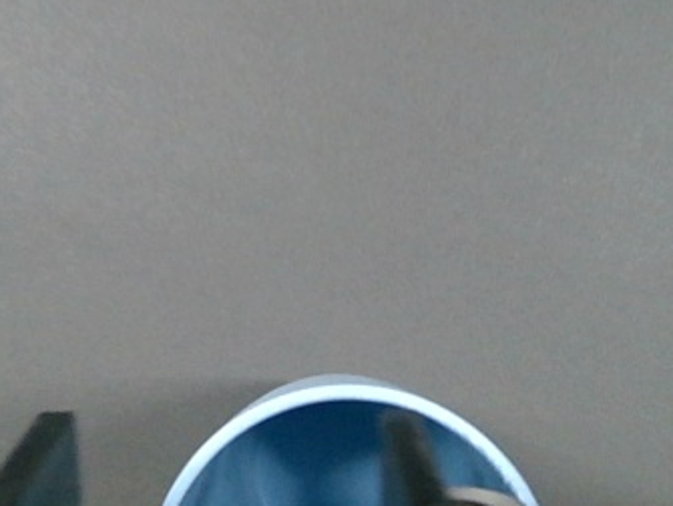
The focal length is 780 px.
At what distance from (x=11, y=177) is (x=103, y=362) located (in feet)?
0.233

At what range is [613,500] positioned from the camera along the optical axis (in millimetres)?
265

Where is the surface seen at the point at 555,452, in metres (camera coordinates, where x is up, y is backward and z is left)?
(-0.064, -0.265, -0.071)

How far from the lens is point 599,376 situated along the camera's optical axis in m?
0.267

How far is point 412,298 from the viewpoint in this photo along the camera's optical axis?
0.265m

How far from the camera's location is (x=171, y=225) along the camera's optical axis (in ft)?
0.859

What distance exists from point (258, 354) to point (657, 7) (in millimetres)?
184

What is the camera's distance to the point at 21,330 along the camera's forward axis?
25.8 centimetres

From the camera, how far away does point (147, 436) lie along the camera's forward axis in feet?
0.849

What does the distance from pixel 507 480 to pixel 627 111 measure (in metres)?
0.130

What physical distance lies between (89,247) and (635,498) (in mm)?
197

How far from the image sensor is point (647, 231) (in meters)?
0.271

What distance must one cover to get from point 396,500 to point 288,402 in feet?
0.249

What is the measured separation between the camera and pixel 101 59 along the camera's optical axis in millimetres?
263

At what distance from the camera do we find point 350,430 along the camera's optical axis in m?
0.244

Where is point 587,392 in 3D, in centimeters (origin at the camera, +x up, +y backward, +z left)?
(-4.5, -26.7, -8.2)

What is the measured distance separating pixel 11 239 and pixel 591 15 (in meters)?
0.216

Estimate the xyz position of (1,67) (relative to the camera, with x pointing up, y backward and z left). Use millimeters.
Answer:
(65, -261, 118)
